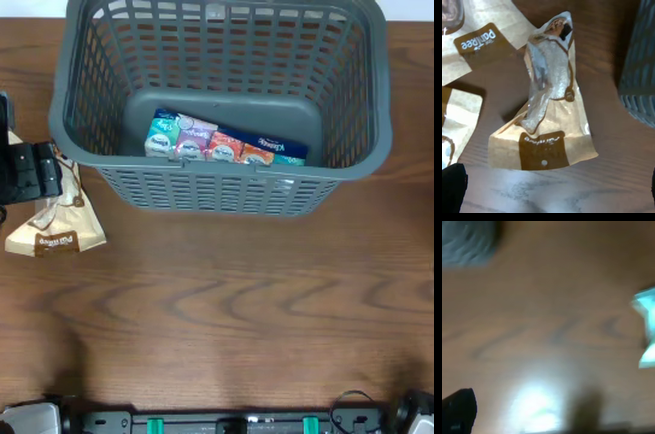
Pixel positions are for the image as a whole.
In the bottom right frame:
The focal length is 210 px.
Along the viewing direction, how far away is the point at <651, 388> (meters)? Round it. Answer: About 0.33 m.
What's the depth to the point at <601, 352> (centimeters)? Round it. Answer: About 35 cm.
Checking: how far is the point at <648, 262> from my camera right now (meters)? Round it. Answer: About 0.34 m.
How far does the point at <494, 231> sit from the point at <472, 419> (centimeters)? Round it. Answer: About 35 cm.
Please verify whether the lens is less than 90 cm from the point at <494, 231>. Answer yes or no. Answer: Yes.
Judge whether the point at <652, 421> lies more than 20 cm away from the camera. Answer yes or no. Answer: Yes.
